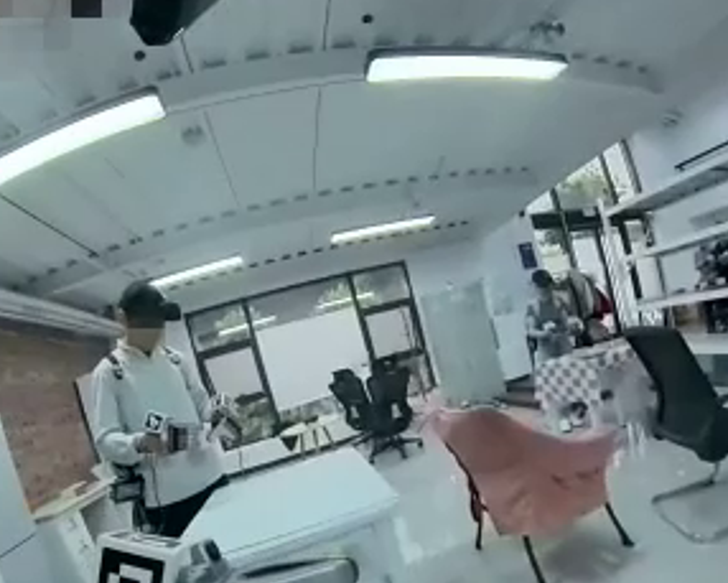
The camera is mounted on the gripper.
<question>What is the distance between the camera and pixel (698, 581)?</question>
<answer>Roughly 723 millimetres</answer>
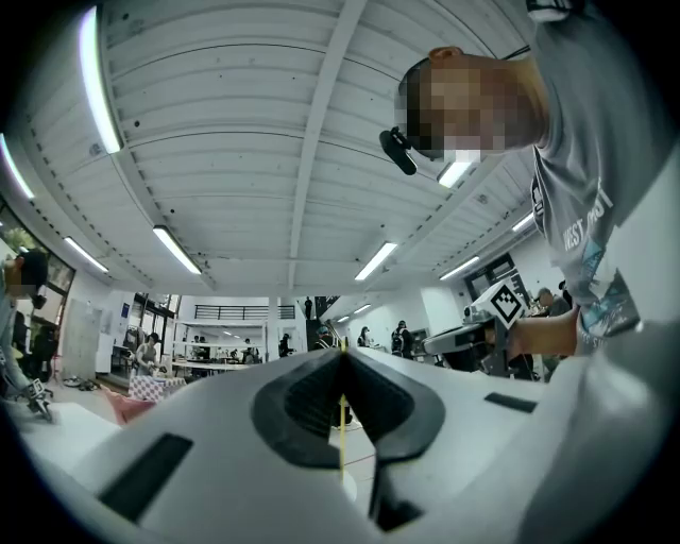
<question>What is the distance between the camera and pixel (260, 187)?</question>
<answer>Roughly 1331 millimetres</answer>
